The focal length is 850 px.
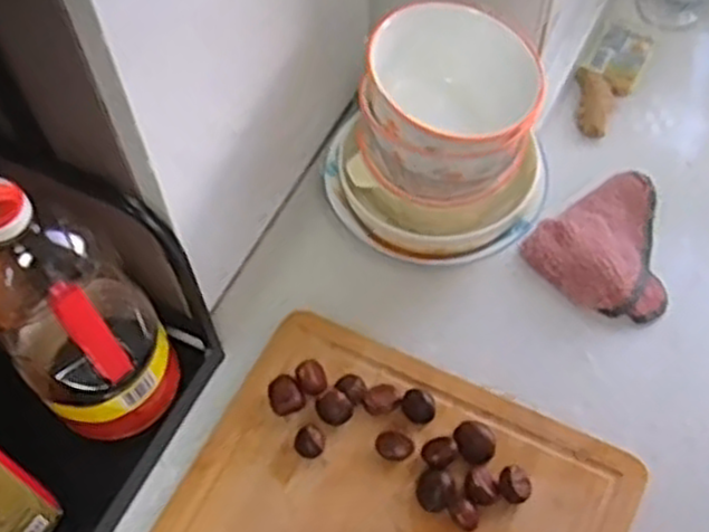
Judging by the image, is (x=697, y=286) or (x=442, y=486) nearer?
(x=442, y=486)

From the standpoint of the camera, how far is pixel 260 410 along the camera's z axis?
0.63 m

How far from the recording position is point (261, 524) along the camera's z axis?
59.0 centimetres

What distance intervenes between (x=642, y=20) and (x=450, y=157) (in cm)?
37.7

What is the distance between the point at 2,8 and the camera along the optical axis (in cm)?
45.7

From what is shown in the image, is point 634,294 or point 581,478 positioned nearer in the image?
point 581,478

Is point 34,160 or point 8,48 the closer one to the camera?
point 8,48

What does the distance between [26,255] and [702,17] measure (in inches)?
28.20

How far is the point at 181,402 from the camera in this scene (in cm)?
64.7

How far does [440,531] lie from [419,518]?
0.058ft

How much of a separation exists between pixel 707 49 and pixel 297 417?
0.60 m

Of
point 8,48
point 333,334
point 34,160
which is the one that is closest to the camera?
point 8,48

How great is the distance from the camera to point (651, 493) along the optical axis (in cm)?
59.9

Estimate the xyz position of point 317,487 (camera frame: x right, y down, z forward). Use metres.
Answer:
(-0.027, 0.163, 0.602)

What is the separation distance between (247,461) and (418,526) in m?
0.14

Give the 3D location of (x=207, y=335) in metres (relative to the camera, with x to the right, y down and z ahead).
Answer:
(-0.113, 0.055, 0.641)

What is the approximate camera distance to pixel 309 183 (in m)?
0.72

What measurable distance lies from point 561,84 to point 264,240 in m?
0.31

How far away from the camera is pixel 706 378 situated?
662 mm

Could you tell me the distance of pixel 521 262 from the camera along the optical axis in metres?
0.71

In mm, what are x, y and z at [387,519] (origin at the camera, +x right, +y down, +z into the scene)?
(24, 181, 587)

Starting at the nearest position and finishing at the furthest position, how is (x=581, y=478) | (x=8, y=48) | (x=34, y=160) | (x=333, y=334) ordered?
(x=8, y=48) → (x=34, y=160) → (x=581, y=478) → (x=333, y=334)

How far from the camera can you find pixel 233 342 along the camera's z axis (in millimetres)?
705
